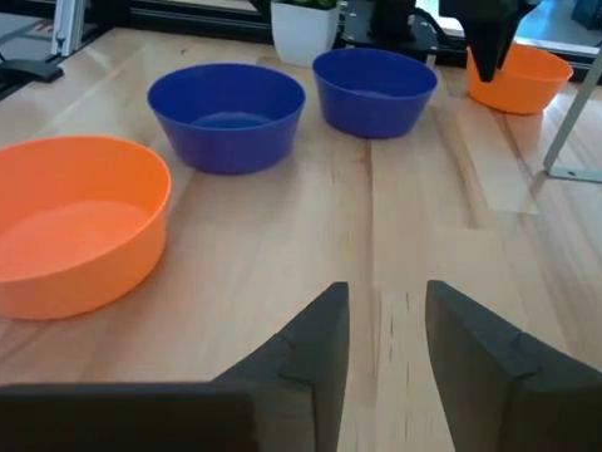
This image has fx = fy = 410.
(1) For a 6 inches opening, is the blue bowl at (226, 107) narrow enough?
Solution: yes
(2) Depth-wise, which is further back, the blue bowl at (226, 107) or the round orange mini bowl at (62, 196)?
Solution: blue bowl
